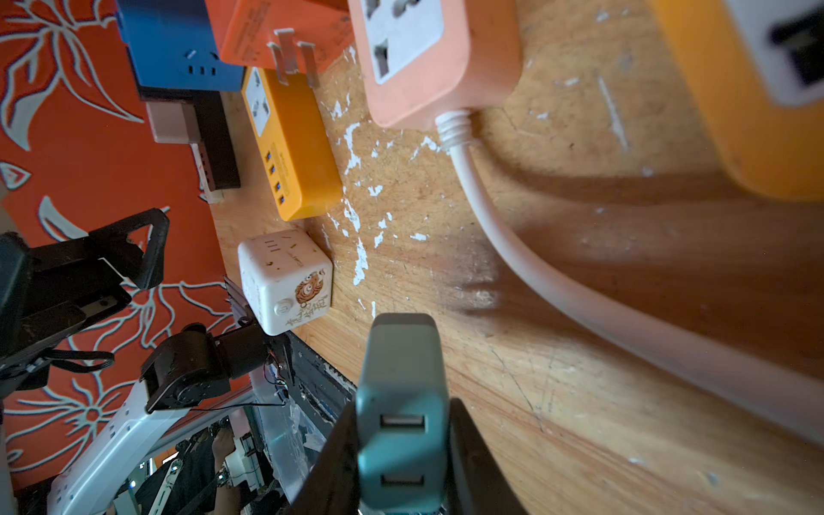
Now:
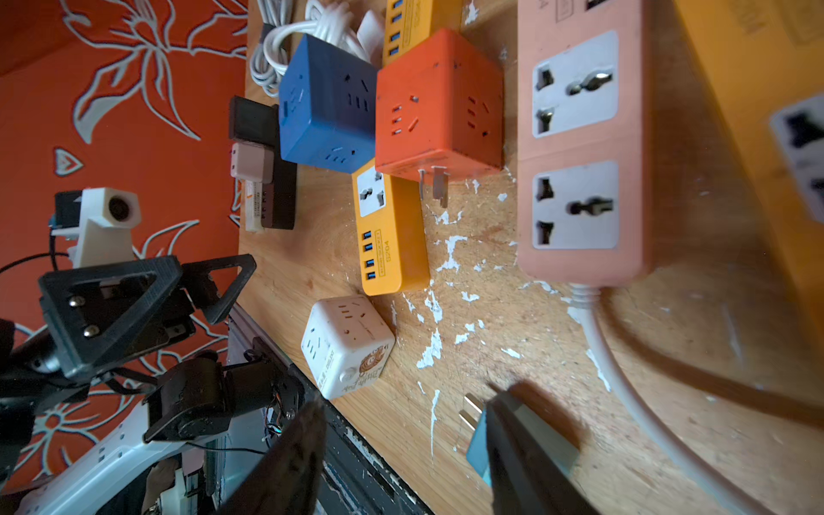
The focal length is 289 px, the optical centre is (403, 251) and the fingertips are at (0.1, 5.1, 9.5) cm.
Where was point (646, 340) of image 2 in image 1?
[529, 165]
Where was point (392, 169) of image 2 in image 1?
[236, 53]
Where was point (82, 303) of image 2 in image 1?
out of view
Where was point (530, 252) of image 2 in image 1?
[376, 92]
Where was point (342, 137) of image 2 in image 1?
[183, 32]
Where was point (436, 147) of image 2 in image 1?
out of view
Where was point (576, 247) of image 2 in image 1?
[410, 60]
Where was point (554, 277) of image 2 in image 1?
[402, 113]
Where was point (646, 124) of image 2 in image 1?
out of view
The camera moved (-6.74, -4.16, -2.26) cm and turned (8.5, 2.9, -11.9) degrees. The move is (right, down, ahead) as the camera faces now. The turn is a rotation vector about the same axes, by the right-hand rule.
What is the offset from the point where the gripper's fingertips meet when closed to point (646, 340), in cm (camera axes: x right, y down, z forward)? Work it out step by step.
Same point in image 1: (529, 165)
Lens distortion: small
With the camera's turn undone = (529, 165) rotated by (-8.5, -2.9, 11.9) degrees = (519, 236)
Parallax in x = 519 - 646 = -127 px
Pixels from centre = 519 - 403 = 116 px
Depth = (focal length * move right - pixels from centre * move ahead) / parallax = (289 * (-6.74) - 116 * (-2.26)) / (-127) = (-1947.86 - (-262.16)) / (-127) = -1685.7 / (-127) = 13.3 cm
Right of the camera: about 11.2 cm
Down from the camera: about 3.8 cm
Offset = (right, down, depth) - fingertips = (11.2, 3.8, 13.3) - (0.1, 5.1, 9.5) = (11.1, -1.3, 3.8) cm
Between the fingers? no
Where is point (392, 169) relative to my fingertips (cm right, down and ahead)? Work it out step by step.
Same point in image 1: (236, 53)
Lens distortion: small
With the camera's turn undone = (236, 53) rotated by (-8.5, -2.9, 11.9) degrees = (270, 78)
Parallax in x = 270 - 392 = -122 px
Pixels from centre = 270 - 403 = -133 px
Depth = (focal length * move right - pixels from centre * move ahead) / parallax = (289 * (-6.74) - (-133) * (-2.26)) / (-122) = (-1947.86 - 300.58) / (-122) = -2248.44 / (-122) = 18.4 cm
Right of the camera: about -0.7 cm
Down from the camera: about -4.9 cm
Offset = (right, down, depth) - fingertips = (-0.7, -4.9, 18.4) - (0.1, 5.1, 9.5) = (-0.8, -10.0, 8.9) cm
Between the fingers? no
